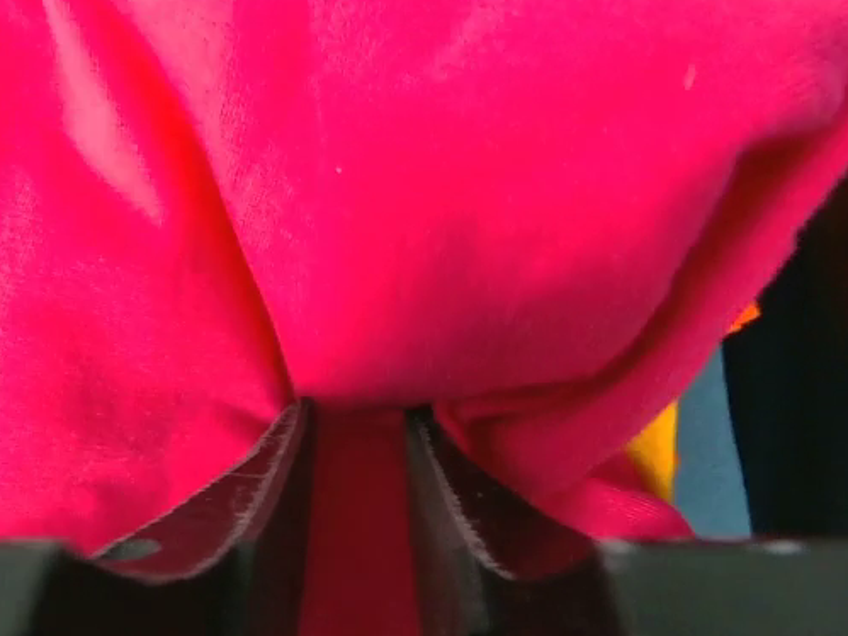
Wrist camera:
Relative to the gripper, the red cloth at (170,179) is on the left.
The forward distance from the fingertips along the gripper's axis to the red cloth at (170,179) is 2.5 cm.
